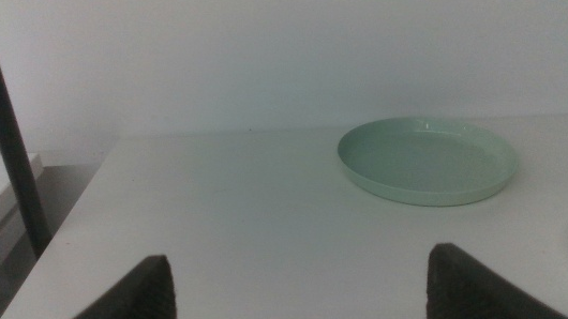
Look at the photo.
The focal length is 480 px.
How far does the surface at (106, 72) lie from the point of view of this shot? Maybe 620 mm.
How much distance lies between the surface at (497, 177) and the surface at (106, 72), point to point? ~478 mm
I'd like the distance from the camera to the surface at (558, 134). 610 mm, roughly.
